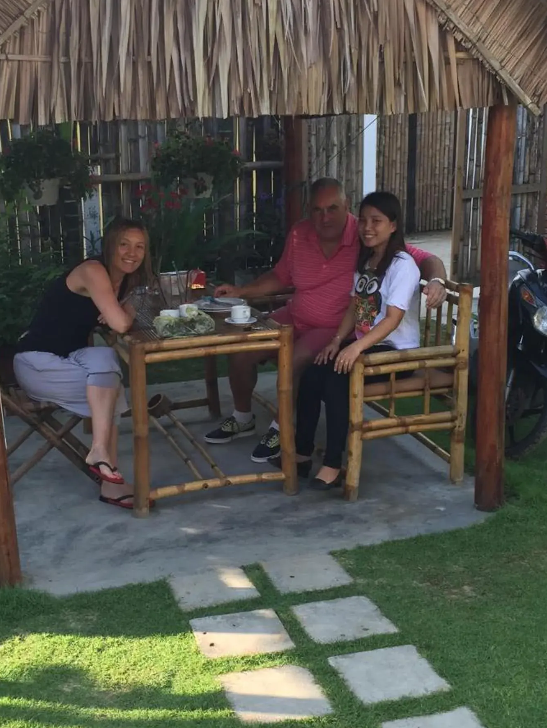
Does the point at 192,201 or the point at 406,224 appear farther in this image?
the point at 406,224

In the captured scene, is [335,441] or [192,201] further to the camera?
[192,201]

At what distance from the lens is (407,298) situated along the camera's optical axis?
169 inches

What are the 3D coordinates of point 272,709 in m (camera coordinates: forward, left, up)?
(2.83, 0.00, -1.05)

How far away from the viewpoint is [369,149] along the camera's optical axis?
919cm

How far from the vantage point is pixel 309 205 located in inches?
189

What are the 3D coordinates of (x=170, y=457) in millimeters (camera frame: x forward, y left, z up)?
(4903, 546, -496)

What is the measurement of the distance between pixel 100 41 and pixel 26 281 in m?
3.19

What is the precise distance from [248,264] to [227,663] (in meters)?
5.39

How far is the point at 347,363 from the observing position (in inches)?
166

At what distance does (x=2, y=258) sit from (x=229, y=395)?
1.92 m

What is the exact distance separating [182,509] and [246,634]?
114 cm

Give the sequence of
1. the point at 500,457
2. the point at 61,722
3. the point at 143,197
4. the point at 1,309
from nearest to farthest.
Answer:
the point at 61,722, the point at 500,457, the point at 1,309, the point at 143,197

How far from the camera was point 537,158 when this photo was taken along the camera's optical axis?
30.0 feet

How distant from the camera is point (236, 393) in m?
5.04

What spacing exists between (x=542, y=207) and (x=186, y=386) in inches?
190

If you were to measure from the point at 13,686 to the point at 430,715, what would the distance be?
51.3 inches

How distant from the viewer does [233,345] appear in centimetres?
416

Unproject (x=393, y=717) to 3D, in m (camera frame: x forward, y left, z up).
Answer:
(2.78, -0.36, -1.05)

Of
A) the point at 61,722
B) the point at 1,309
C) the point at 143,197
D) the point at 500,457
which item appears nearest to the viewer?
the point at 61,722

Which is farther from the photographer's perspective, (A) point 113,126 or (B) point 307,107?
(A) point 113,126

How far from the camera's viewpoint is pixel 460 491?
4.42m

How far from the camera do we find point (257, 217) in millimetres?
8285
